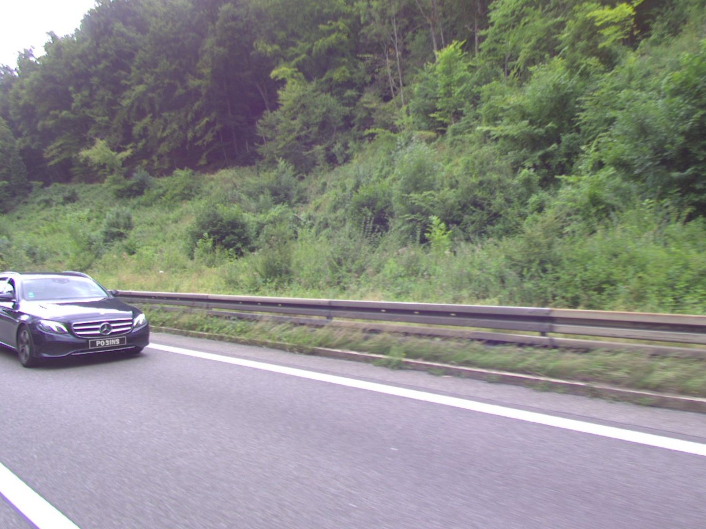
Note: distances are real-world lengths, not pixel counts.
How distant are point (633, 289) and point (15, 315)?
11193 mm

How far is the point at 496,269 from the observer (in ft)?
43.0

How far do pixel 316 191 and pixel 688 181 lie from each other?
4147 cm

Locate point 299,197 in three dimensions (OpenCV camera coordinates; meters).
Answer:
(-5.88, -7.07, 55.51)

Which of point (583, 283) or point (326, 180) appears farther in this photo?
point (326, 180)

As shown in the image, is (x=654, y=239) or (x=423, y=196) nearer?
(x=654, y=239)

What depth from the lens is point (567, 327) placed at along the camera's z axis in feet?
21.9

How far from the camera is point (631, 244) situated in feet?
34.1

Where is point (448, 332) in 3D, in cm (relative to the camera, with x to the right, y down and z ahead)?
(140, 96, 741)

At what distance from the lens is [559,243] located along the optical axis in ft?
36.7

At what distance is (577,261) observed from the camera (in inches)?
433

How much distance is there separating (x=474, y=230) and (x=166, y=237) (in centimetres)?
3770

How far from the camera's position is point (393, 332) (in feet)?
26.5

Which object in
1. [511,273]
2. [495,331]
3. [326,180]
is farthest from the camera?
[326,180]

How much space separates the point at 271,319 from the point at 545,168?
19.2 metres

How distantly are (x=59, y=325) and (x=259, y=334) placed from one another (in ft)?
11.7

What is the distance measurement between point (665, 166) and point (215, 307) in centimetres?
1278

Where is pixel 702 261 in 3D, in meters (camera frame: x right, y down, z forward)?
(6.77, -0.05, 9.82)

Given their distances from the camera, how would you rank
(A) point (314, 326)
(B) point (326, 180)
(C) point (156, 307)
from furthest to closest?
1. (B) point (326, 180)
2. (C) point (156, 307)
3. (A) point (314, 326)

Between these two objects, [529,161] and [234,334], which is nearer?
[234,334]

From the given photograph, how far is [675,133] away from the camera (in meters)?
14.6

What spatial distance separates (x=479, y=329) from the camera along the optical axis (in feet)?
23.6

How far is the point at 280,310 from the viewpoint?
1045 cm
